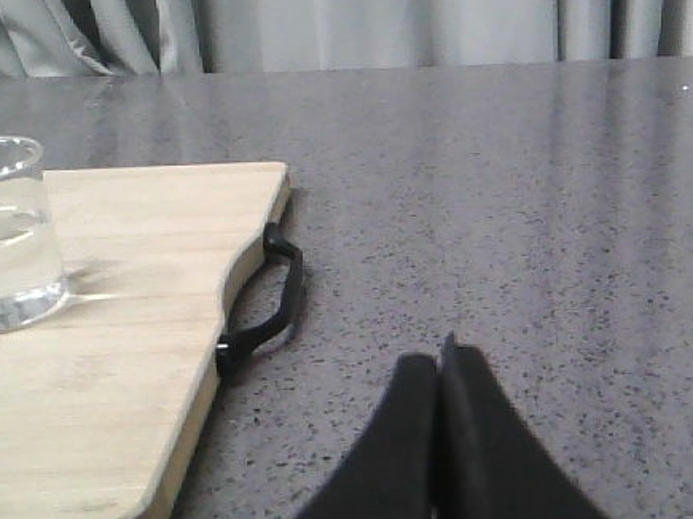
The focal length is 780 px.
What's the along-axis gap between the gripper tips and the black handle at pixel (234, 347)? roughly 149 millimeters
Do we move right or left to line up with the black handle at pixel (234, 347)? left
